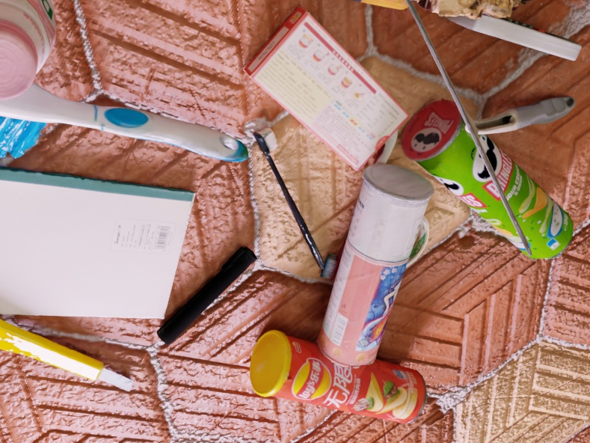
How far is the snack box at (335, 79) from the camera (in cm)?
64.6
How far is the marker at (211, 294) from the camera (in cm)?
71.1
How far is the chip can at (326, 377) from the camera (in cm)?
79.9
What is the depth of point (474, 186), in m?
0.702
